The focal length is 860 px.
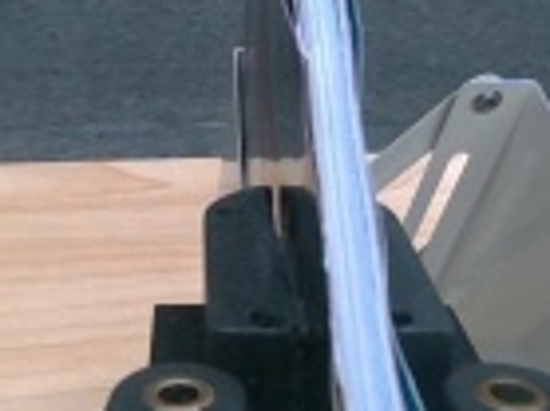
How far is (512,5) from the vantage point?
5.232 ft

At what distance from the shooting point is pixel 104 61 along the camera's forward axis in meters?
1.368

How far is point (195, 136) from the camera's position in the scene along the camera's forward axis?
1293mm

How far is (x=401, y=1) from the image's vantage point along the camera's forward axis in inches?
61.54

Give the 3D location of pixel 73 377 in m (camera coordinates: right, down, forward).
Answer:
(-0.084, 0.071, 0.349)

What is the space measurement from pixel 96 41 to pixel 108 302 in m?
1.088

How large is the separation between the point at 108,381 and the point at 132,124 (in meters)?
0.975

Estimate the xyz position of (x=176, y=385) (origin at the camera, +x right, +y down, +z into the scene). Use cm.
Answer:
(-0.9, 1.6, 7.4)

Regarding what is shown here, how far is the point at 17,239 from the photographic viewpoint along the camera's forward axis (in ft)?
1.272

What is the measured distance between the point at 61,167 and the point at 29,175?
1.6 centimetres

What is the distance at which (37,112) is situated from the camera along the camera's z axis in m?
1.285

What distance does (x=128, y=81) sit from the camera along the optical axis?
1346mm

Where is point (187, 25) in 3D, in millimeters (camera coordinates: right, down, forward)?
(-150, -304, 1444)

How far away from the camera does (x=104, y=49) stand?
138.5cm

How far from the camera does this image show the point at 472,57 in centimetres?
149.2
